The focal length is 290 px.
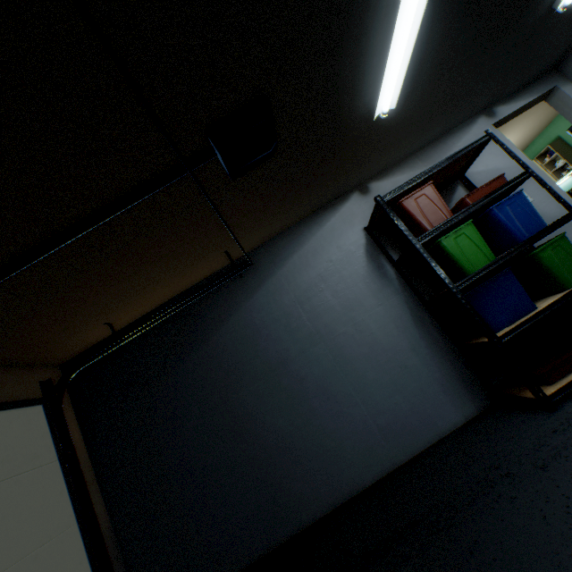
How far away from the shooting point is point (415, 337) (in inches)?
108

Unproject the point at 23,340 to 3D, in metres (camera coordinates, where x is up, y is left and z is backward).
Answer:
(-0.45, 2.16, -2.35)

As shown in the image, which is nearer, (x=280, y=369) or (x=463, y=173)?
(x=280, y=369)

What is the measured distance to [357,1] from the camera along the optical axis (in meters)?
1.45

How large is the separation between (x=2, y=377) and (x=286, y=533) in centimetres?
276

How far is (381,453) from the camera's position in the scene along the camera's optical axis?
8.24 ft

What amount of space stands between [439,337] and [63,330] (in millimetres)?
3423

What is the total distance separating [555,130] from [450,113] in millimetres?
5134

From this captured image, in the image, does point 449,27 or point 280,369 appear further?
point 280,369

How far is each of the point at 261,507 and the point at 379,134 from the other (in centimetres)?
346

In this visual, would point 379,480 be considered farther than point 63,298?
Yes

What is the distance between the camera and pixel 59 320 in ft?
7.78

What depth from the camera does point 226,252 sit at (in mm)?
2881

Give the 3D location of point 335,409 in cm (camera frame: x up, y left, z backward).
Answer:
(-114, -46, -264)

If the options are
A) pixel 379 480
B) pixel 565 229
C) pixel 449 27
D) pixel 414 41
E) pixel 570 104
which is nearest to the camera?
pixel 414 41

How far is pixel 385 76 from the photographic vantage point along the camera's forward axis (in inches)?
75.2

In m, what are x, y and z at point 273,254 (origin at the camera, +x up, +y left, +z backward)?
(0.35, 0.13, -3.11)

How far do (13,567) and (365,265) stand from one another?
345cm

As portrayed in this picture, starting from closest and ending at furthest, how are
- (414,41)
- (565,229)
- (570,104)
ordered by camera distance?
1. (414,41)
2. (565,229)
3. (570,104)

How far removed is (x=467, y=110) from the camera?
10.1ft

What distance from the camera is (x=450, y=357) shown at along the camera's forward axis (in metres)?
2.65

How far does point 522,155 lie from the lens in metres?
3.10

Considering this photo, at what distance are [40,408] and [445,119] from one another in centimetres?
482
